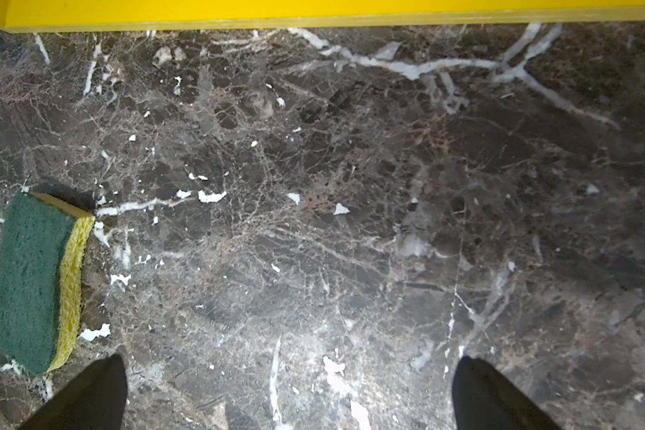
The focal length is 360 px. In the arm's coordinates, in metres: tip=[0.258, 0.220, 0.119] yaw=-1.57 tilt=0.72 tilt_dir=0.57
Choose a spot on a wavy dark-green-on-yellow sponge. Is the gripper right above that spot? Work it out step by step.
Wavy dark-green-on-yellow sponge: at (47, 229)
Where the gripper would land: (369, 298)
Gap right in the image ≈ -0.224 m
Gap up in the image ≈ 0.033 m
Image right, in the arm's axes = (cos(yaw), sin(yaw)) = (cos(-1.57), sin(-1.57)) = (0.001, -1.000)
Image up, in the arm's axes = (-sin(yaw), cos(yaw)) = (1.000, 0.001)
Move = gap right × image right + gap up × image up = -0.224 × (0.001, -1.000) + 0.033 × (1.000, 0.001) = (0.033, 0.224) m
New position = tip + move = (0.258, 0.220) + (0.033, 0.224) = (0.291, 0.444) m
Distance to move = √(0.033² + 0.224²) = 0.226 m
Lined up (within 0.02 m)? 0.226 ≥ 0.02, so no
